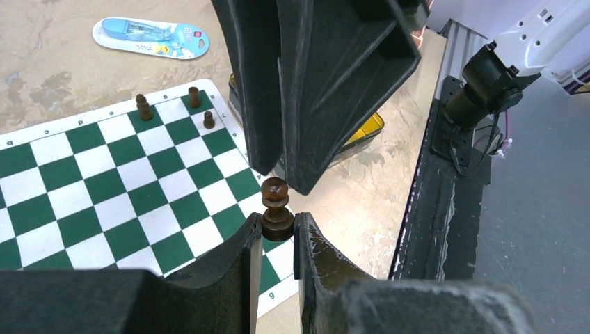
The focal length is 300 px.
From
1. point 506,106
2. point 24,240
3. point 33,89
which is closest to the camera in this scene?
point 24,240

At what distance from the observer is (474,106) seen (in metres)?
0.48

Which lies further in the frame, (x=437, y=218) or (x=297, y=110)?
(x=437, y=218)

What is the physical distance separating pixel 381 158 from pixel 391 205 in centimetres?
7.8

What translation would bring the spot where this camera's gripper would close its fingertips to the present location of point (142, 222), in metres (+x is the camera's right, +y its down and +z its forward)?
(-0.176, 0.036, 0.198)

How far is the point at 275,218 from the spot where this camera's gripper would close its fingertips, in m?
0.02

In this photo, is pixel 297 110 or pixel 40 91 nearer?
pixel 297 110

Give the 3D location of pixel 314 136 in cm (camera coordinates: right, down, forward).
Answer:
(0.7, -1.4, 12.9)

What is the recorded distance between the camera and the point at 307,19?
4.04 inches

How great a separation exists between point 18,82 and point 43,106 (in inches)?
2.00

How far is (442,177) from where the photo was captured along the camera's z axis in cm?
47.9

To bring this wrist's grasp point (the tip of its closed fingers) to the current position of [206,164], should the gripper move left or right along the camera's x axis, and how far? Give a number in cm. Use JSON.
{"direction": "left", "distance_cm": 11.6}

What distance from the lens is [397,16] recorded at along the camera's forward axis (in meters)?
0.12

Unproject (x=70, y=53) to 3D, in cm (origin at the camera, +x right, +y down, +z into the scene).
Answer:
(-33.0, -16.8, 42.6)

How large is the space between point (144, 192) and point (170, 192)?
0.03 metres

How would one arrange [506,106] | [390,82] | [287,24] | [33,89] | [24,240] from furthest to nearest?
[506,106]
[33,89]
[24,240]
[390,82]
[287,24]

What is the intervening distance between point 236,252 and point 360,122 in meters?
0.08

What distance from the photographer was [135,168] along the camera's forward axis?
1.222ft

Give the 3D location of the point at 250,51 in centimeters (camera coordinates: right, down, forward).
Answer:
(-2.2, -5.3, 13.2)

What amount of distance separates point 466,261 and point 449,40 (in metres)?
0.49

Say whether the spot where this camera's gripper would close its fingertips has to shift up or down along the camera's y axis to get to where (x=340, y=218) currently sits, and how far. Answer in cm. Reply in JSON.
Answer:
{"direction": "down", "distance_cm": 4.2}

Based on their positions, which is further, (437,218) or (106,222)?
(437,218)

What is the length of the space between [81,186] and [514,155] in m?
0.68

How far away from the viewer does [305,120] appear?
123 millimetres

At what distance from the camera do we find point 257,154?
147 mm

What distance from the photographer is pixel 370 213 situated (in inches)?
16.72

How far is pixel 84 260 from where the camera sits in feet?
1.04
